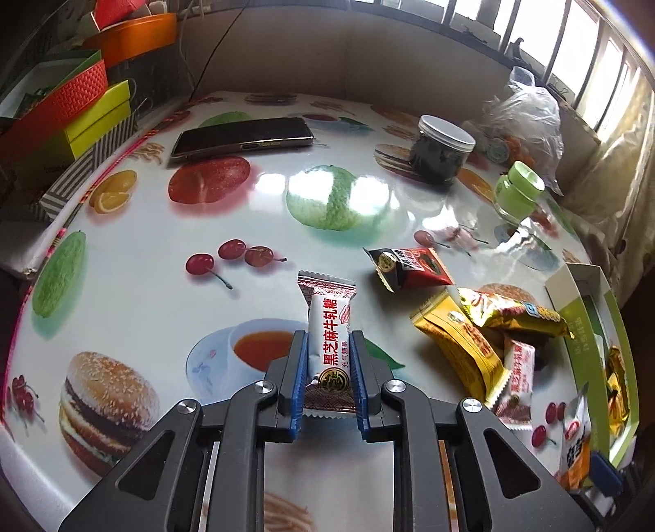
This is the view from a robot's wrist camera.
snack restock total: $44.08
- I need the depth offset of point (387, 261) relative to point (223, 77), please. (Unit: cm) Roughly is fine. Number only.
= -19
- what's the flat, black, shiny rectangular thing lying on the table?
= it's a smartphone.
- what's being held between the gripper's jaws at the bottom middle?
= a wrapped snack bar
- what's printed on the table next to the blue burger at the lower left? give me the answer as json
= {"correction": "the burger at the lower left isn't blue, it has a brown bun", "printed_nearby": "dark red cherries"}
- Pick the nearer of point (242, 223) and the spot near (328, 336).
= spot near (328, 336)
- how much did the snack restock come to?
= the snack restock came to $44.08.
